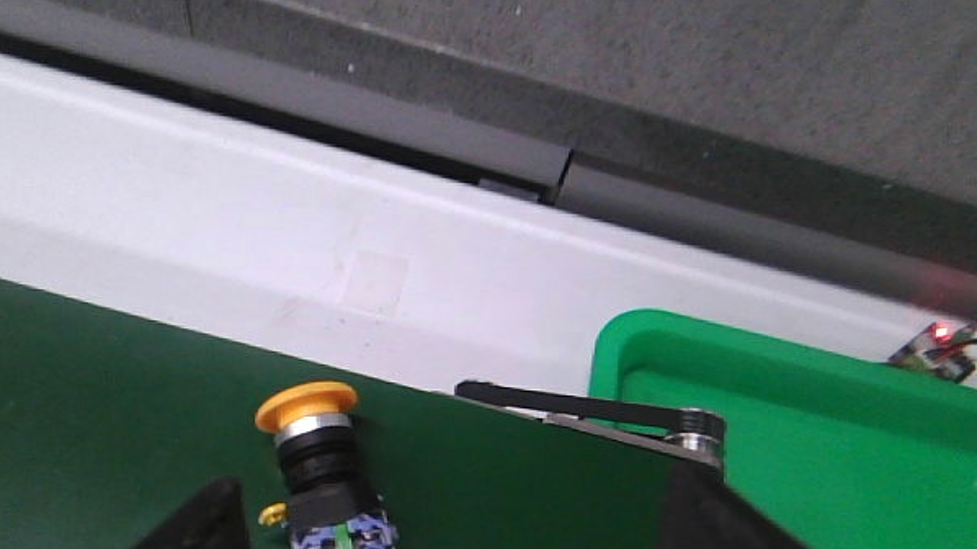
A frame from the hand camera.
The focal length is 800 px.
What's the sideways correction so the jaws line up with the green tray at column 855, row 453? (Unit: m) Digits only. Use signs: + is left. -0.209
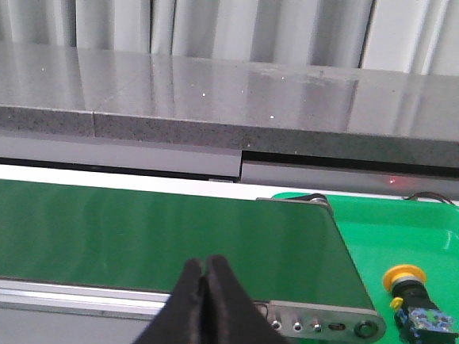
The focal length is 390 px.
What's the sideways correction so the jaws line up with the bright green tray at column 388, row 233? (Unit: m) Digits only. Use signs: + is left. -0.224
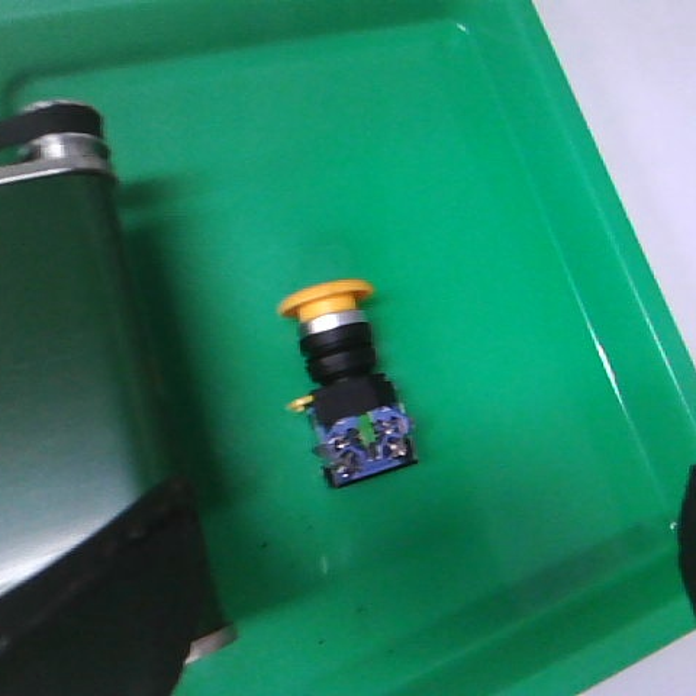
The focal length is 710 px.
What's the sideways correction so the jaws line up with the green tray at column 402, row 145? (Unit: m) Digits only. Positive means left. +0.022
